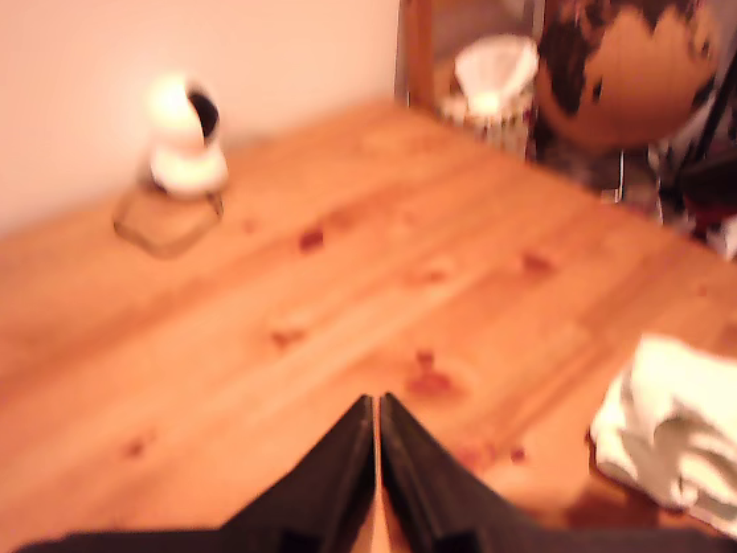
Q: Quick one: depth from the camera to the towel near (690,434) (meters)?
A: Roughly 0.364 m.
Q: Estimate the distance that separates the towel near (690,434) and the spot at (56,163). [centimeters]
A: Roughly 64.0 cm.
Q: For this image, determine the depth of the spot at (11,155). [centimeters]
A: Roughly 61.2 cm.
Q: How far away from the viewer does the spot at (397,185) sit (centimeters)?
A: Roughly 73.2 cm.
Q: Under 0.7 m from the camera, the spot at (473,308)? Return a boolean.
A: True
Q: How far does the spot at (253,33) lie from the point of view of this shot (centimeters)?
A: Roughly 74.1 cm.
